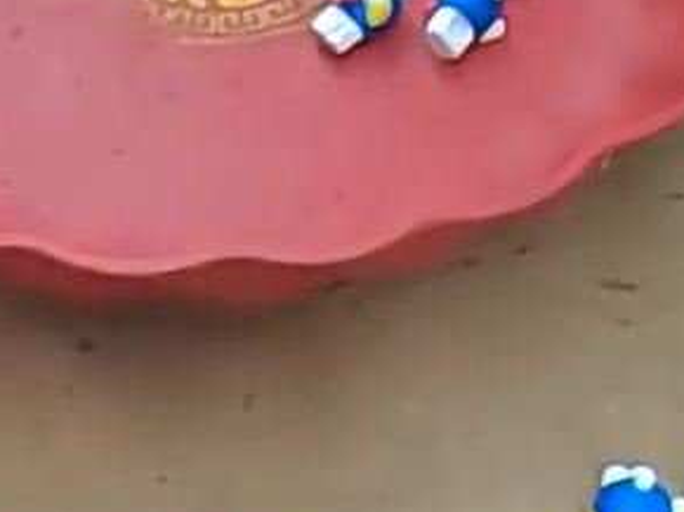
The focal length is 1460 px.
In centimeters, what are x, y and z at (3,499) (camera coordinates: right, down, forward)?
(-6.1, 4.4, 26.2)

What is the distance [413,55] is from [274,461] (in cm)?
9.8

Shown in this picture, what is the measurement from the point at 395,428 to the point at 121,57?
103 mm

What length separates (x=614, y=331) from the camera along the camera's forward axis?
0.280 meters

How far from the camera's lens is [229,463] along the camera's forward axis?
26.2cm

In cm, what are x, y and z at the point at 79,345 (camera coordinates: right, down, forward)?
(-4.9, 1.7, 27.4)

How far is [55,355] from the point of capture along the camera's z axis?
0.896 ft

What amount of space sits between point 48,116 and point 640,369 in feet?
0.425

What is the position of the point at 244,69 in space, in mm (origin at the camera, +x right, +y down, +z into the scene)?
(-21, -40, 315)

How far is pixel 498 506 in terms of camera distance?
0.259 m

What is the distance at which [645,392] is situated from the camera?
272 mm

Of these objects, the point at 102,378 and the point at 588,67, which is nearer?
the point at 102,378

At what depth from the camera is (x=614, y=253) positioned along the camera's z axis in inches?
11.34

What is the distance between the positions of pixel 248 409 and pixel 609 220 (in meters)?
0.083

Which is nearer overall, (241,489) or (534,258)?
(241,489)

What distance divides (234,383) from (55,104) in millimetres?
75

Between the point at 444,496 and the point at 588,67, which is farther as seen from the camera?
the point at 588,67

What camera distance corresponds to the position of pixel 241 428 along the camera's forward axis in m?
0.267

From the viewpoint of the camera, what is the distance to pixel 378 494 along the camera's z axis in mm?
260

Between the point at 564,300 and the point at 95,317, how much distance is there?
9.0 cm

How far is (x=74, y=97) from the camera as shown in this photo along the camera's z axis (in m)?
0.303
